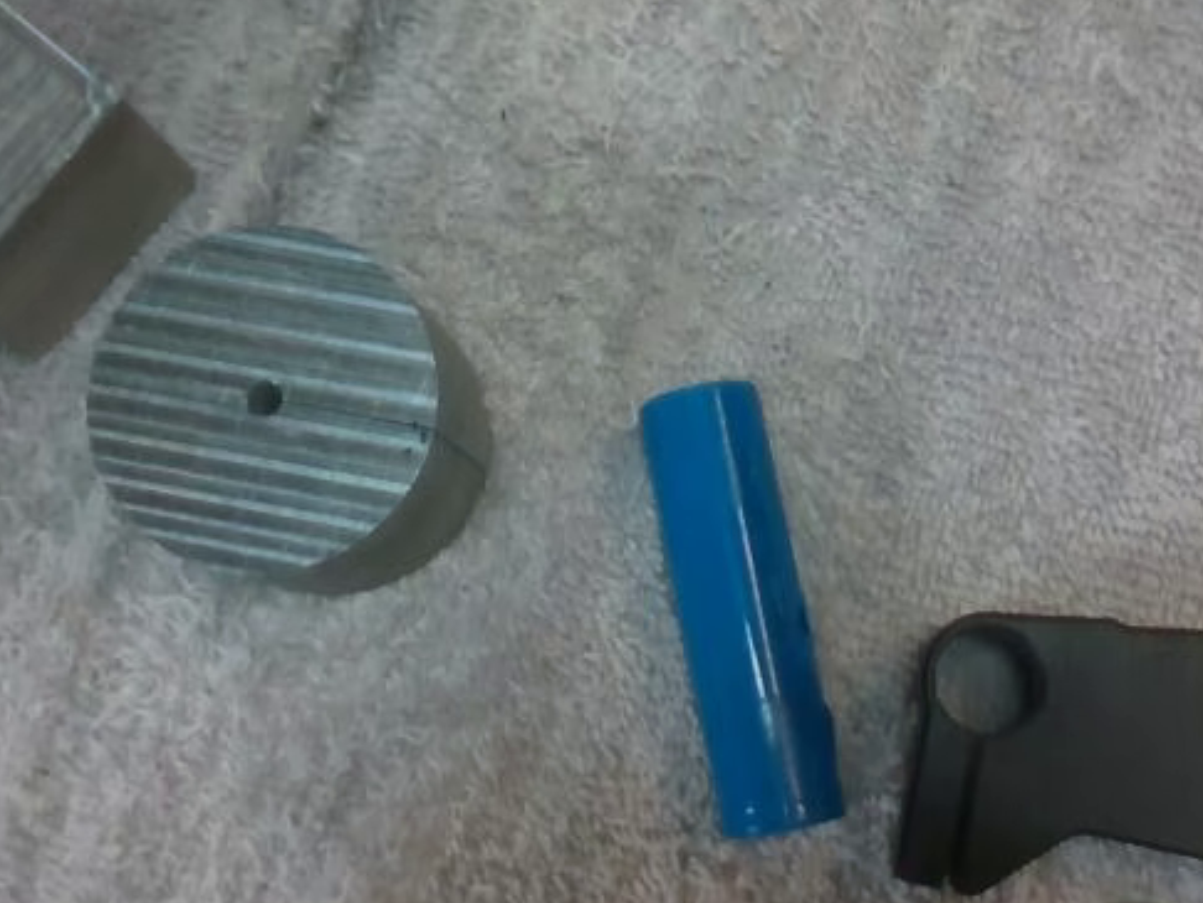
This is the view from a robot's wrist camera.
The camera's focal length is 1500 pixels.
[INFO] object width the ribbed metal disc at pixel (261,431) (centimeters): 6
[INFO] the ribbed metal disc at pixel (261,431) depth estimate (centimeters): 21
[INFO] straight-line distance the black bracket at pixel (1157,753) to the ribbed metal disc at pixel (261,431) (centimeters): 13
